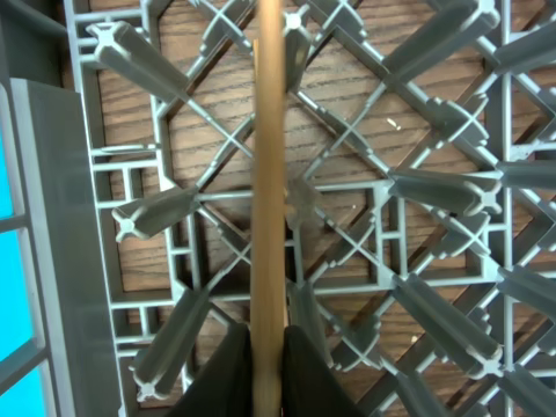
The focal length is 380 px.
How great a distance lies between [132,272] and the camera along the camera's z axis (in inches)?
7.83

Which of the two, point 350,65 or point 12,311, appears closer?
point 350,65

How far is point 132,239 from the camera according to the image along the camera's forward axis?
197mm

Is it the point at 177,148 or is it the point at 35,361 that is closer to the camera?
the point at 35,361

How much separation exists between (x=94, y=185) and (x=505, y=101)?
0.661 ft

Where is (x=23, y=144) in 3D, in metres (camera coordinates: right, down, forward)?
(-0.098, -0.025, 0.141)

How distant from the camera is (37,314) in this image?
0.478 feet

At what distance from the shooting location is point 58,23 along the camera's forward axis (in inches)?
6.67

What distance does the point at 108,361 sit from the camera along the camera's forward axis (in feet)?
0.609

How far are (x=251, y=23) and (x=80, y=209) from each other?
120 millimetres

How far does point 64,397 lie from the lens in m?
0.156

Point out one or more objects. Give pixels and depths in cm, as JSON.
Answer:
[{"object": "wooden chopsticks", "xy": [268, 174], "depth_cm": 8.8}]

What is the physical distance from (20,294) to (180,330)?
11.8 centimetres

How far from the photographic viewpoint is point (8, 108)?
13.5cm

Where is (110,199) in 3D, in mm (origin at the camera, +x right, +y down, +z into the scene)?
(-87, -4, 191)

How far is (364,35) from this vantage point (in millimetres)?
170

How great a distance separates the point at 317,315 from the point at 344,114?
0.098m

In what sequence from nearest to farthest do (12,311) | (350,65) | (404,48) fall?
(404,48), (350,65), (12,311)
